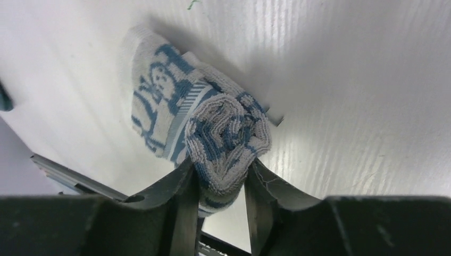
Input: L/R offset to the patterned towel at column 199, row 118 from the tips?
Output: 1.2 cm to the left
Input: From the camera, how far is the patterned towel at column 199, row 118?
Output: About 12.3 cm
